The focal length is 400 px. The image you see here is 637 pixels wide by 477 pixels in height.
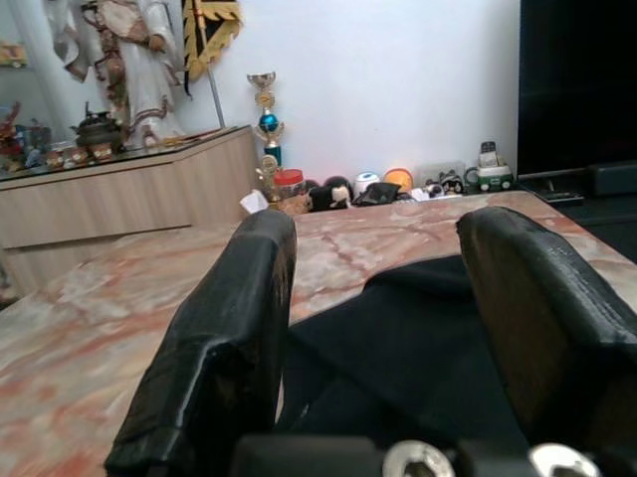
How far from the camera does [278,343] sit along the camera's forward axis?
2.82 inches

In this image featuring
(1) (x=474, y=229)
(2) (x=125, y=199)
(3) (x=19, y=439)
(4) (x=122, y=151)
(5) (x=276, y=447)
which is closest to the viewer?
(5) (x=276, y=447)

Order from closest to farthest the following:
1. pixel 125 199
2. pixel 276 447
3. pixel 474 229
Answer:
1. pixel 276 447
2. pixel 474 229
3. pixel 125 199

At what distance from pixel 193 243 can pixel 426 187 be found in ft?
2.774

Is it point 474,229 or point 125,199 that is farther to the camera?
point 125,199

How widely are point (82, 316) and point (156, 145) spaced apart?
27.70 inches

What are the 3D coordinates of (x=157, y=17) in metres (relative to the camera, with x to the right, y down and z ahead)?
(-0.521, -0.684, 1.278)

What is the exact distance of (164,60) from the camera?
1323mm

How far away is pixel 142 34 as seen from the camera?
126.1cm

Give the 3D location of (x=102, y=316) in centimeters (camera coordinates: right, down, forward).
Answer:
(-29.4, 11.6, 53.4)

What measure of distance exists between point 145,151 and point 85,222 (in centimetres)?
22.7

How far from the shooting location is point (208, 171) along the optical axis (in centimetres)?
101.7

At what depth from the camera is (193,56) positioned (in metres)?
1.359

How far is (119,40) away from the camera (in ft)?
4.063

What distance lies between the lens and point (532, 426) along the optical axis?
71 millimetres

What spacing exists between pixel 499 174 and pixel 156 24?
1.204 metres

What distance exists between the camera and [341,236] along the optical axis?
676mm

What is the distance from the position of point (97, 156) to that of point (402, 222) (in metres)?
0.798

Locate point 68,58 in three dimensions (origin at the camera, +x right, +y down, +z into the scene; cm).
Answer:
(-79.5, -54.3, 125.6)

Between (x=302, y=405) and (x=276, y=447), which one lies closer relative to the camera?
(x=276, y=447)

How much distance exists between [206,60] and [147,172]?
2.086 feet

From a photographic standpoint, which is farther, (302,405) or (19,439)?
(19,439)

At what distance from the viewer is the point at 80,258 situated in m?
1.010
